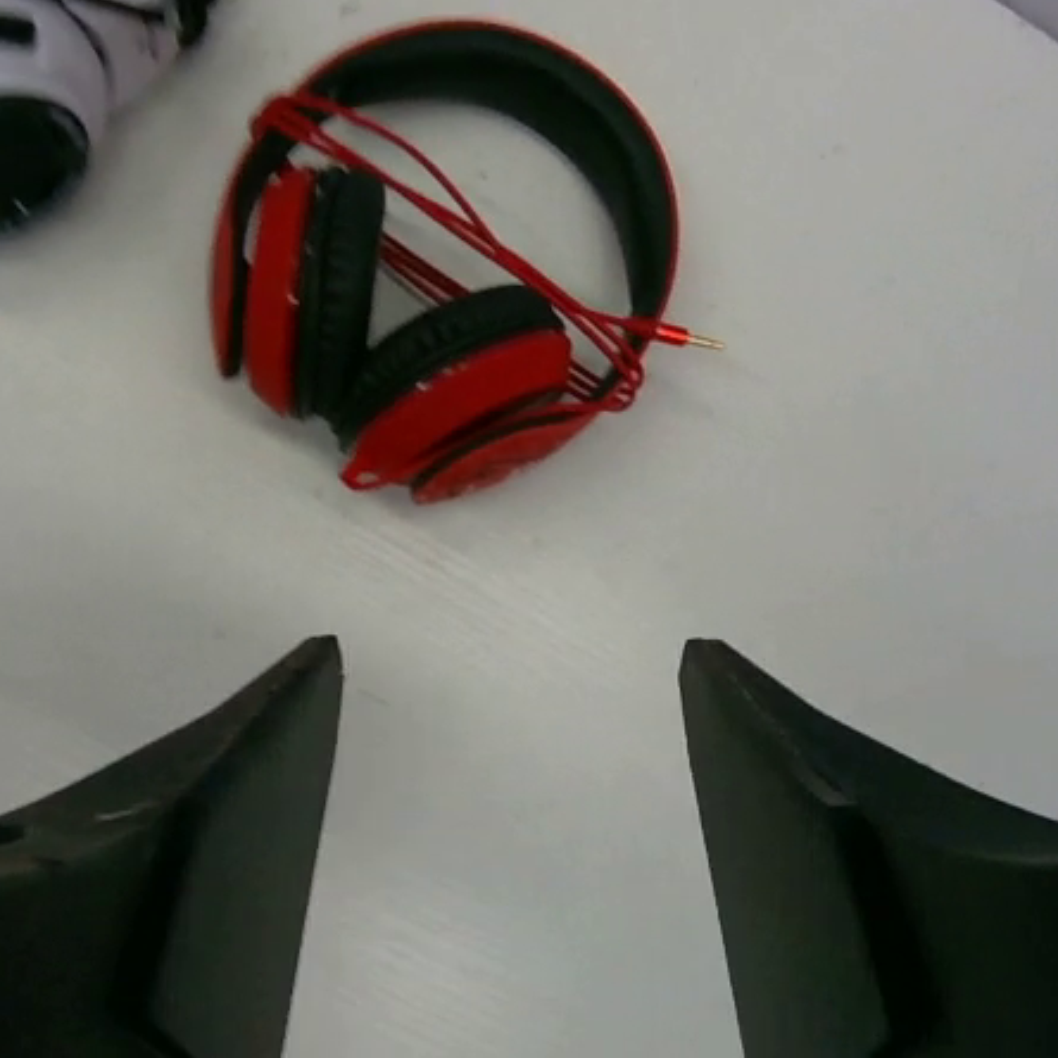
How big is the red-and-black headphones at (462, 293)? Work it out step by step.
Physical size ≈ 16.2 cm
Opposite edges: (321, 65), (557, 447)
Size in the image = √((557 − 321)² + (447 − 65)²) = 449 px
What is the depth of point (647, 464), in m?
0.383
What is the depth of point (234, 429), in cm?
35.3
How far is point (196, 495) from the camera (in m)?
0.348
